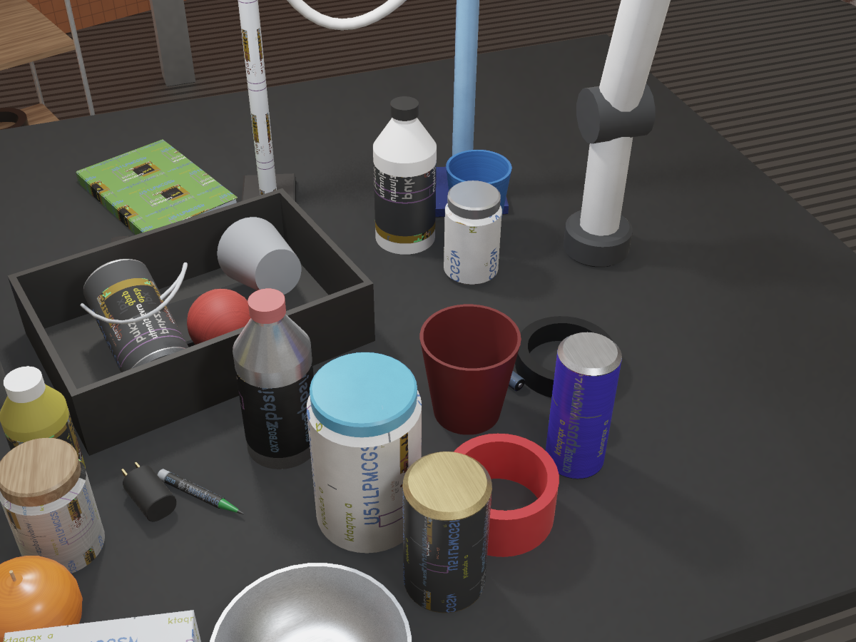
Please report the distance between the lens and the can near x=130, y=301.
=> 0.980 meters
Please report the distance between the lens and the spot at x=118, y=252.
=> 1.069 meters
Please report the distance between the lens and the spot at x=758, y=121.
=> 3.218 meters
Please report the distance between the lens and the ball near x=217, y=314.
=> 0.996 meters
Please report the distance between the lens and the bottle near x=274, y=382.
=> 0.864 meters
